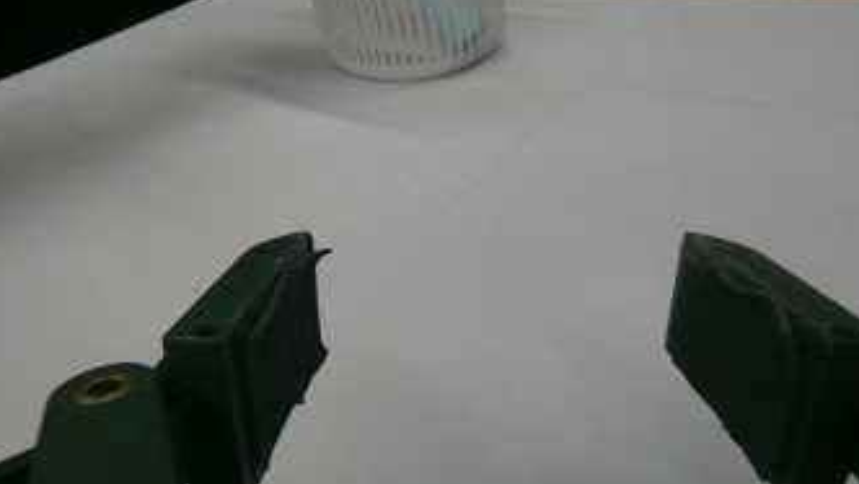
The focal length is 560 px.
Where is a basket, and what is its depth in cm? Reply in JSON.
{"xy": [402, 9], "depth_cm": 31.5}
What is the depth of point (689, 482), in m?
0.140
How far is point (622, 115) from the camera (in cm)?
27.8
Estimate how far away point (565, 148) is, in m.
0.264
